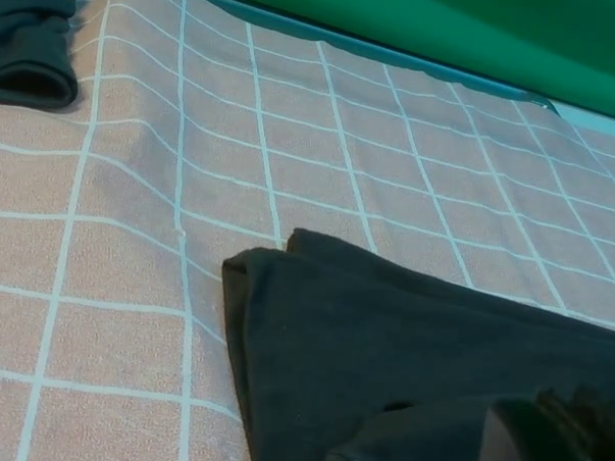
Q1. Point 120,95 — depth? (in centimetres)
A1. Approx. 43.8cm

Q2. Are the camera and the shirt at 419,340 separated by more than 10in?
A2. Yep

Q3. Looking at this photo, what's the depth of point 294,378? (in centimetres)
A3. Approx. 33.0cm

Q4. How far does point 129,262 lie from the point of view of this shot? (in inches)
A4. Approx. 13.9in

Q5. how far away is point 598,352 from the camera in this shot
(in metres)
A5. Approx. 0.421m

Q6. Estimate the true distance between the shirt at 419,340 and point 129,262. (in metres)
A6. Approx. 0.122m

